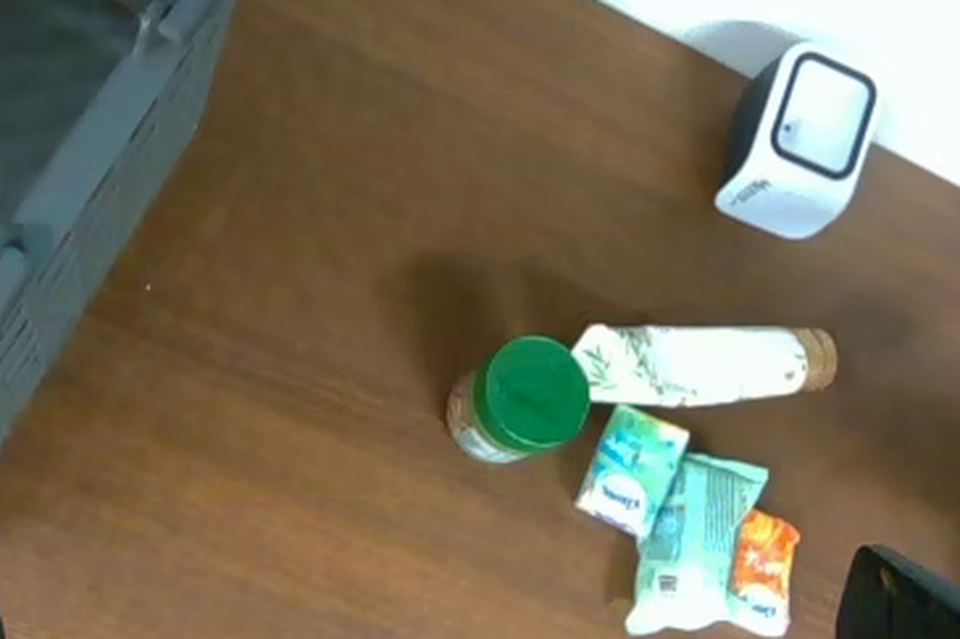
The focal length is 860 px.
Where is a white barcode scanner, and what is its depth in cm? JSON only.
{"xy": [806, 114], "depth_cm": 64.3}
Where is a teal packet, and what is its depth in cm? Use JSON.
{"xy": [682, 577], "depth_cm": 53.6}
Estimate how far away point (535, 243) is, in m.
0.632
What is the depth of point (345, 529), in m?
0.532
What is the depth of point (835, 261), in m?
0.702
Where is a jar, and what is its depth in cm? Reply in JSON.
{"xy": [519, 398], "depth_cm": 50.2}
